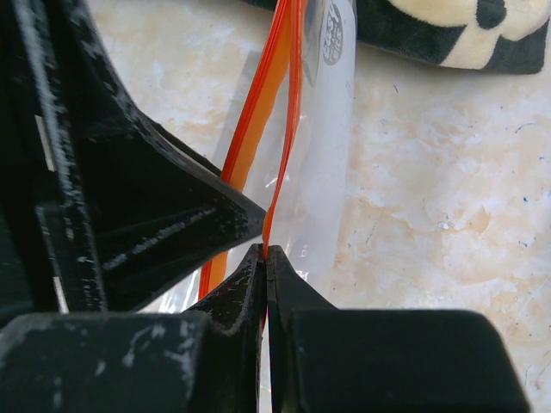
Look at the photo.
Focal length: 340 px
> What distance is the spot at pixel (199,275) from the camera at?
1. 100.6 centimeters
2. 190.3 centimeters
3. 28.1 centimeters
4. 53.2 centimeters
3
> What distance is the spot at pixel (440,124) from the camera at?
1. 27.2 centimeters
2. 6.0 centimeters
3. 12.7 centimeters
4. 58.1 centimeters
1
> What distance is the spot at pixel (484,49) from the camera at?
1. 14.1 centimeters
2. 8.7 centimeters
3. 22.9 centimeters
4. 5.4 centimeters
3
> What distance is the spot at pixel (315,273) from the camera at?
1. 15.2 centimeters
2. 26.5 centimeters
2
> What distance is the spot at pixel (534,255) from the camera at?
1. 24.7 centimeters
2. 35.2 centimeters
1
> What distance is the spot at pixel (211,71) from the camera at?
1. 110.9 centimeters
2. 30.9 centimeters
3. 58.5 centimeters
2
